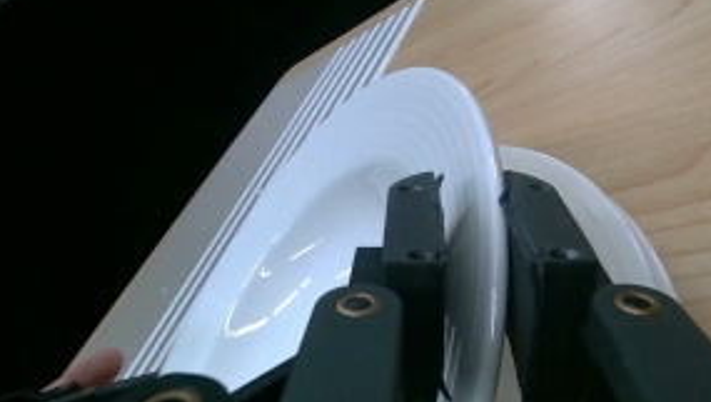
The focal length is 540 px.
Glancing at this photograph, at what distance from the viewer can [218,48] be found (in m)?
1.39

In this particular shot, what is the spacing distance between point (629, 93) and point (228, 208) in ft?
1.34

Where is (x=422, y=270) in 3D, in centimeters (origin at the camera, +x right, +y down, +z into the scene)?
(1.0, 1.0, 7.6)

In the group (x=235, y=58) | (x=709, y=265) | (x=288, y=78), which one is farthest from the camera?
(x=235, y=58)

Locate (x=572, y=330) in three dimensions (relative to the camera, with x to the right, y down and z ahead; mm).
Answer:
(30, 18, 73)

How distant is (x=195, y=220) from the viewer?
602 mm

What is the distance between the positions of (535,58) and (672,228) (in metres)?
0.16

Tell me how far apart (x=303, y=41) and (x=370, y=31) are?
930mm

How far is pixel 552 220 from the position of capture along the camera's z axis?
8.2 centimetres

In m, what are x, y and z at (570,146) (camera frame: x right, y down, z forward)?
(0.095, -0.024, 0.229)

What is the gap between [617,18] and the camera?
10.46 inches

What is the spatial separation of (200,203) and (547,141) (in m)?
0.48

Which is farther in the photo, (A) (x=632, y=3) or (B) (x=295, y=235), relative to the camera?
(A) (x=632, y=3)

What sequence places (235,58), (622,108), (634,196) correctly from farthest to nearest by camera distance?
(235,58) > (622,108) > (634,196)

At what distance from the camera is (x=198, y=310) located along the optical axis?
251 millimetres

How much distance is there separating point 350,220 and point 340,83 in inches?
14.57

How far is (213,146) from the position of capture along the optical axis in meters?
1.39

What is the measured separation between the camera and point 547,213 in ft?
0.28

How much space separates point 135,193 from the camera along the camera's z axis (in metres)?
1.32

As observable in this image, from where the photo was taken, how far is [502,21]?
37.0 centimetres

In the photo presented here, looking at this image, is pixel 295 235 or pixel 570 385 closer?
pixel 570 385

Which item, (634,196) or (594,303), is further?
(634,196)

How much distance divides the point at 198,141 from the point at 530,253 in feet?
4.49
